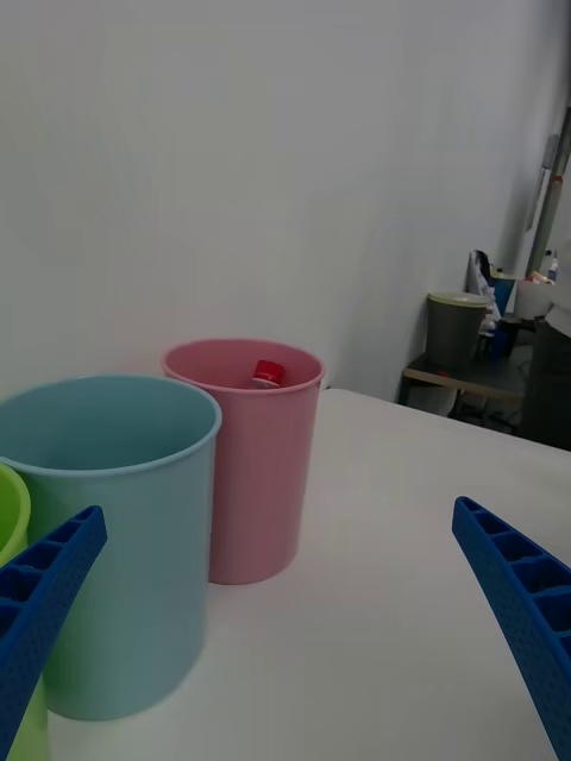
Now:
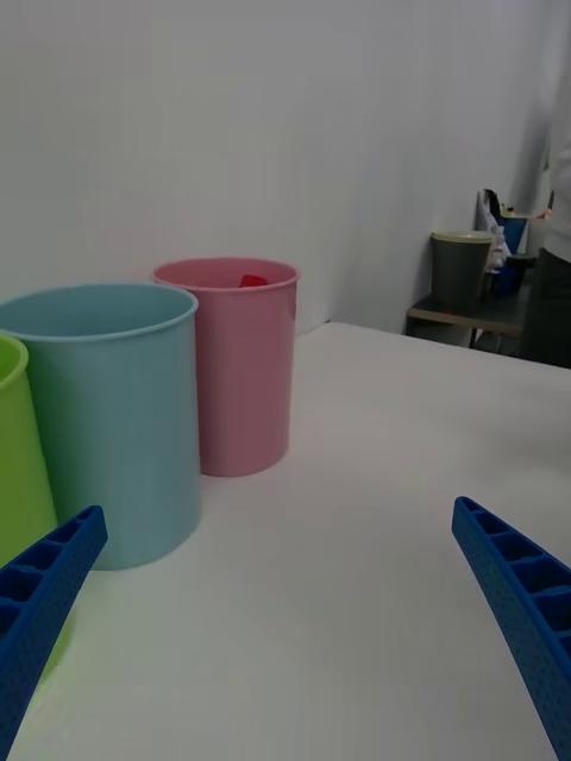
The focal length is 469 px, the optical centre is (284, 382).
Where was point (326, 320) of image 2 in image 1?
[327, 385]
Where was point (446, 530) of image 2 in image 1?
[479, 662]
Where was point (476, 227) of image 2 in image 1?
[467, 287]
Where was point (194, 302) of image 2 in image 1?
[217, 414]
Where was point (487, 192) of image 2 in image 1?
[478, 253]
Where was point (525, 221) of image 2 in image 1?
[513, 282]
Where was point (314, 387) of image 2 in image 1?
[321, 468]
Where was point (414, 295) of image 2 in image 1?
[410, 354]
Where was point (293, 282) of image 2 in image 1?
[317, 381]
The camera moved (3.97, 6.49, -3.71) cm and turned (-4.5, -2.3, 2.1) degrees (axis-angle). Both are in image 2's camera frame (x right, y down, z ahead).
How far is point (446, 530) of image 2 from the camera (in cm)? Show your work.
Match in image 1: (479, 662)
Lens distortion: small
Corrected for the turn = (479, 662) rotated by (4.5, 2.3, -2.1) degrees = (502, 611)
Shift in y = 611 - 530 = 81 px
Pixels from centre = 611 - 382 = 229 px
Depth = (focal length * move down - pixels from centre * move ahead) / shift = (469 * 6.49 - 229 * (-3.71)) / 81 = (3043.81 - (-849.59)) / 81 = 3893.4 / 81 = 48.1 cm
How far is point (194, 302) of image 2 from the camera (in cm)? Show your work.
Match in image 1: (217, 414)
Lens distortion: small
Corrected for the turn = (217, 414) rotated by (4.5, 2.3, -2.1) degrees = (237, 379)
Shift in y = 379 - 302 = 77 px
Pixels from centre = 379 - 382 = -3 px
Depth = (focal length * move down - pixels from centre * move ahead) / shift = (469 * 6.49 - (-3) * (-3.71)) / 77 = (3043.81 - 11.13) / 77 = 3032.68 / 77 = 39.4 cm
